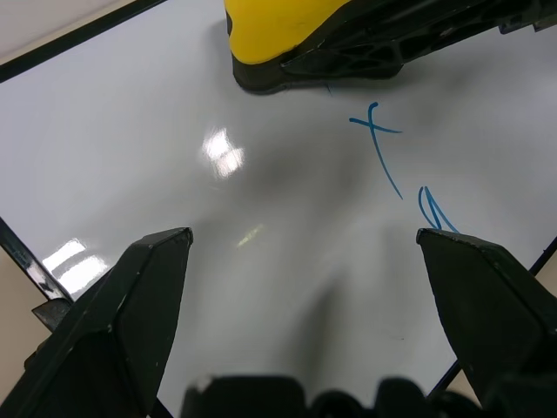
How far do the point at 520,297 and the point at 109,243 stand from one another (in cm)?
11.6

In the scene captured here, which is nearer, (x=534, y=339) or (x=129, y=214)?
(x=534, y=339)

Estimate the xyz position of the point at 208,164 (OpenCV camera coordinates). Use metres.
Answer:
(-0.027, -0.018, 0.134)

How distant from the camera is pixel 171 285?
0.275ft

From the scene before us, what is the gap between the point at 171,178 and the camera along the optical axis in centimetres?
12.9

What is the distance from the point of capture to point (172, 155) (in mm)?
132

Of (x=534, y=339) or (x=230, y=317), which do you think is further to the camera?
(x=230, y=317)

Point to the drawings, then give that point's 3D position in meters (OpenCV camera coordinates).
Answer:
(382, 153), at (0.046, -0.025, 0.153)

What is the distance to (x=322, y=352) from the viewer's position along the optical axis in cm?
12.3

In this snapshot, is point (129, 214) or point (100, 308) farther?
point (129, 214)

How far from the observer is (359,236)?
0.140m

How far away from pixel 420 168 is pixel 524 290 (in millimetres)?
98

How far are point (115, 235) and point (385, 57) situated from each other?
111 millimetres

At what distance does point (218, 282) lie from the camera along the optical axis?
12.2 cm

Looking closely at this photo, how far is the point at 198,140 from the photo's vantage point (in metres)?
0.136

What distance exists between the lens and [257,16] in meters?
0.118

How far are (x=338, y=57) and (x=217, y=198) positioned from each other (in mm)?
66

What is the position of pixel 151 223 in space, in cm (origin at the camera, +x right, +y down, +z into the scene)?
(-4.5, 0.5, 12.2)
